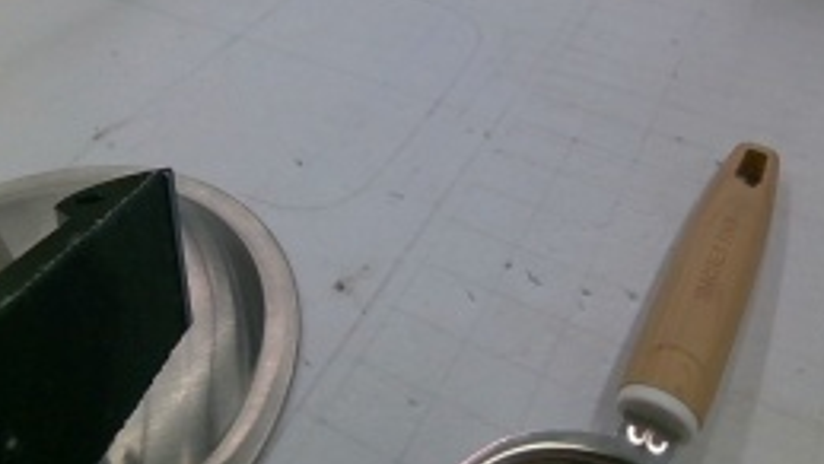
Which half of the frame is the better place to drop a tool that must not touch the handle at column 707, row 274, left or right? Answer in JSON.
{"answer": "left"}
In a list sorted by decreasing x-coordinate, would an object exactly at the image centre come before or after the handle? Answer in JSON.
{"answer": "after"}
